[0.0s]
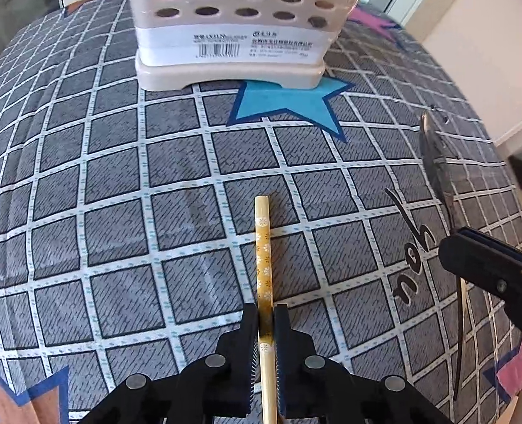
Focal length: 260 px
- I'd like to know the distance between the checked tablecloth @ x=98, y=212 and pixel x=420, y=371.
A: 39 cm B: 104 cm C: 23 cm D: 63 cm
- C
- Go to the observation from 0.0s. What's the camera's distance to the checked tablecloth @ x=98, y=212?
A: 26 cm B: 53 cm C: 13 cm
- C
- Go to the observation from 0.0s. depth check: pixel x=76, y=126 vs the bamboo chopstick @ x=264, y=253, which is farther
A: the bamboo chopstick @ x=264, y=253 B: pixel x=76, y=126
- B
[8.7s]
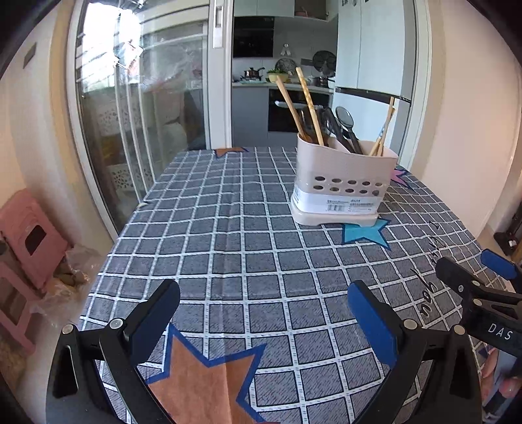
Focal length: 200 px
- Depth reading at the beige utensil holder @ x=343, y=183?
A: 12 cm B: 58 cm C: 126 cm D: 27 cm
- D
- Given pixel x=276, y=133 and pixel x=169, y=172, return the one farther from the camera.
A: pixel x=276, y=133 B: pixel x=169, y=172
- A
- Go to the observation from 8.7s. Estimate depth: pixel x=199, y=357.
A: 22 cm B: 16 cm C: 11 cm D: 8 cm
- B
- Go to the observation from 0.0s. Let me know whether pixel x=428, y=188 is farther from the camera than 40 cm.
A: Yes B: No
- B
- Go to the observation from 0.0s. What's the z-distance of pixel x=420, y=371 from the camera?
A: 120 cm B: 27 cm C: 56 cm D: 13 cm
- D
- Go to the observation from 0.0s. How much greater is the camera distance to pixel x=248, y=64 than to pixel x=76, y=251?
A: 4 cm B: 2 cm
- A
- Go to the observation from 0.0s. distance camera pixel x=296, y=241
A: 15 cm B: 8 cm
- A
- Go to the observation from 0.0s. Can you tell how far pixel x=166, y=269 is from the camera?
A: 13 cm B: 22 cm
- A
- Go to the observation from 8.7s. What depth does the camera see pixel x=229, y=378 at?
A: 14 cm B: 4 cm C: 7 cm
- A
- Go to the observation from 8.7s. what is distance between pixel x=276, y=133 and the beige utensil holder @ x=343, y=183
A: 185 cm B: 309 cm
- A
